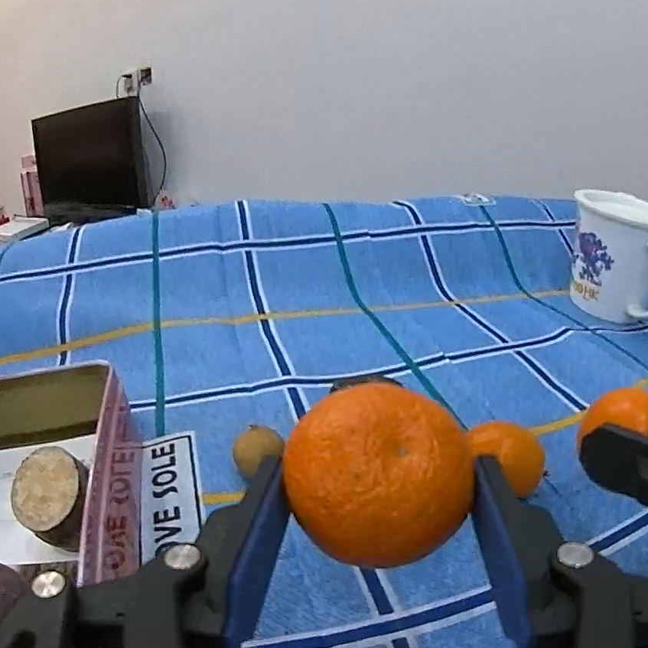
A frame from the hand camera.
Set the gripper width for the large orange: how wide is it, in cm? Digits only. 4.4
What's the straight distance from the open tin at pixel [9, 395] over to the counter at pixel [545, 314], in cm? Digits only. 37.4
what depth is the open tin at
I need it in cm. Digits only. 19.0
